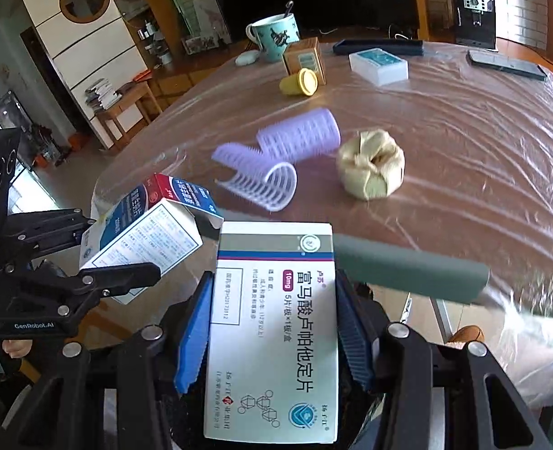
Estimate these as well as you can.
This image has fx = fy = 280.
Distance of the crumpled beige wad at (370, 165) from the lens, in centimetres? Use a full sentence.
The distance between the lens and the crumpled beige wad at (370, 165) is 19.1 cm.
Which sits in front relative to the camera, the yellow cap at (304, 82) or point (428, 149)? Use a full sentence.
Depth-wise, of the yellow cap at (304, 82) and point (428, 149), the nearer is point (428, 149).
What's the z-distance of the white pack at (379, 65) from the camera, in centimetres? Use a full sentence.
The camera depth at the white pack at (379, 65) is 29.6 cm.
